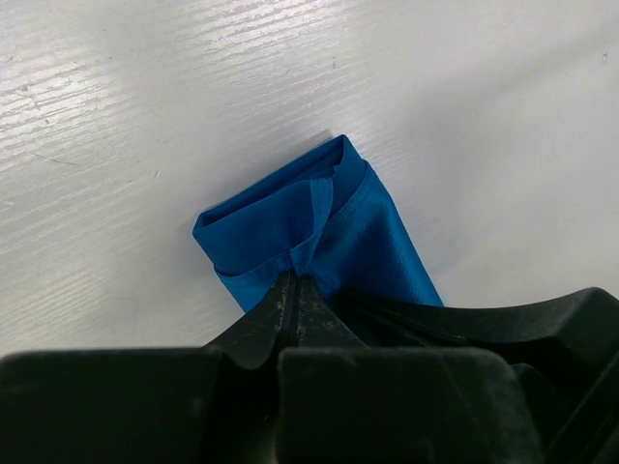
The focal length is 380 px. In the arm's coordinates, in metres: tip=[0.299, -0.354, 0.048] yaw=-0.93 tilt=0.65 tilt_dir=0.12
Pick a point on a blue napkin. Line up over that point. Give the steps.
Blue napkin: at (321, 217)
Where the gripper would land: (274, 250)
Offset right in the image ≈ 0.014 m
Offset up in the image ≈ 0.022 m
Image right, in the arm's axes = (cos(yaw), sin(yaw)) = (cos(-0.93), sin(-0.93)) = (0.598, -0.802)
Image up, in the arm's axes = (-sin(yaw), cos(yaw)) = (0.802, 0.598)
Move = offset right · image right + offset up · image up = 0.014 · (0.598, -0.802) + 0.022 · (0.802, 0.598) = (0.026, 0.002) m
Target = tip + move = (0.299, -0.354) + (0.026, 0.002) = (0.325, -0.352) m
Length of the move = √(0.026² + 0.002²) = 0.026 m
Already lined up (within 0.02 m)? 0.026 ≥ 0.02, so no
